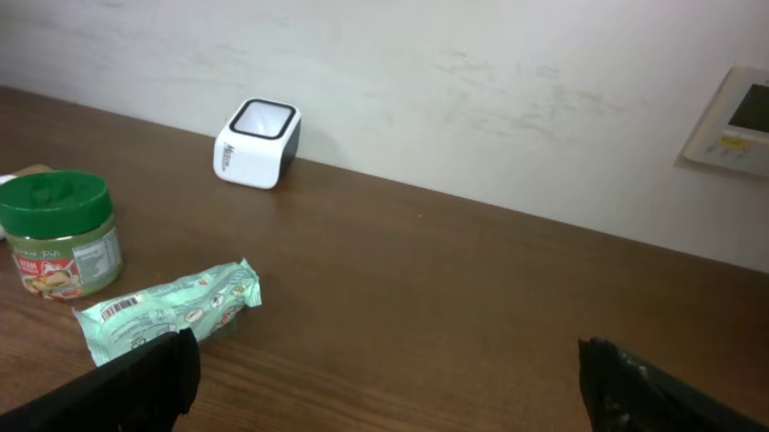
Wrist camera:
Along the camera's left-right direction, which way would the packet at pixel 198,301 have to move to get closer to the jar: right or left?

left

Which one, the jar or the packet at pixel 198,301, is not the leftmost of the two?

the packet

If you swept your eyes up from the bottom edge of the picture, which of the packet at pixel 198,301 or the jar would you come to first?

the packet

